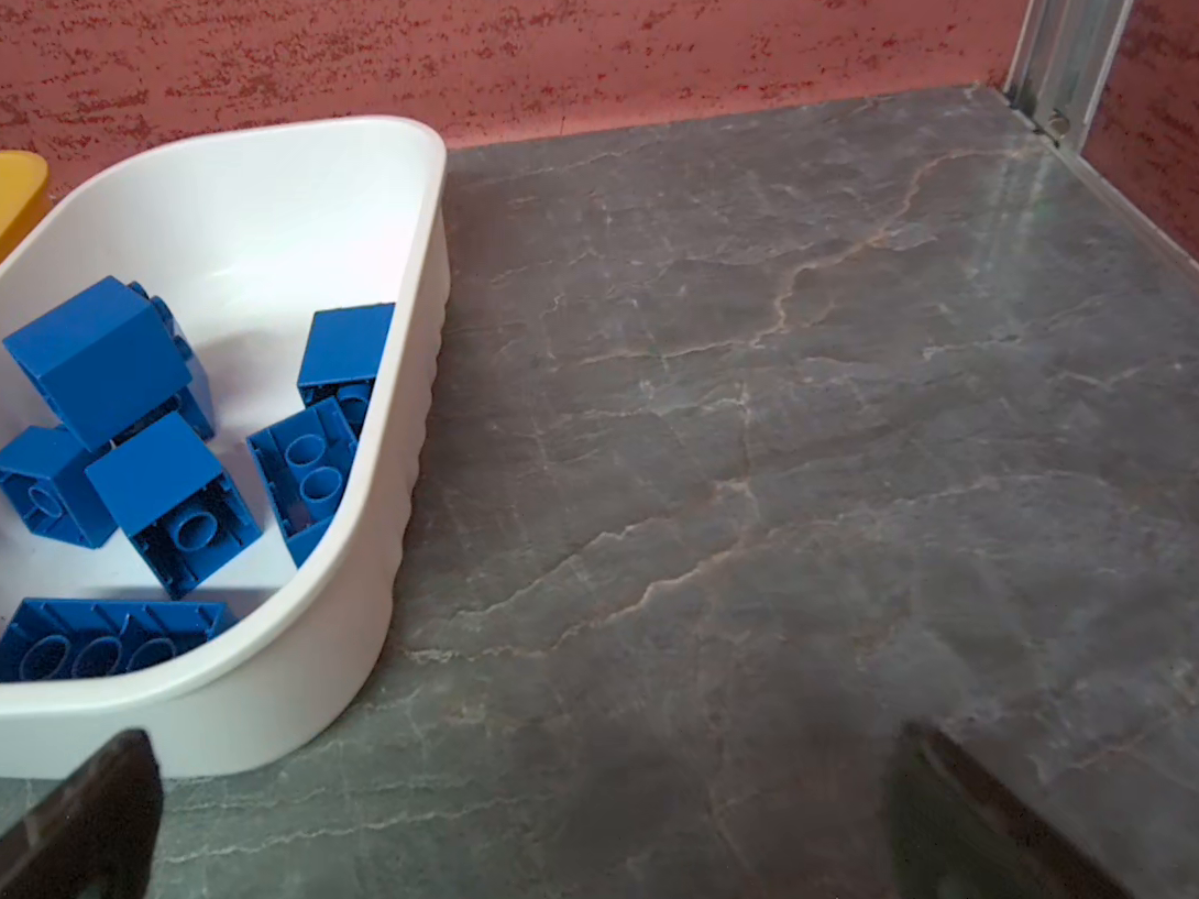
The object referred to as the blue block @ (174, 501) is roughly 4.8 centimetres long.
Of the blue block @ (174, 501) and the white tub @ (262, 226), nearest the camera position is the blue block.
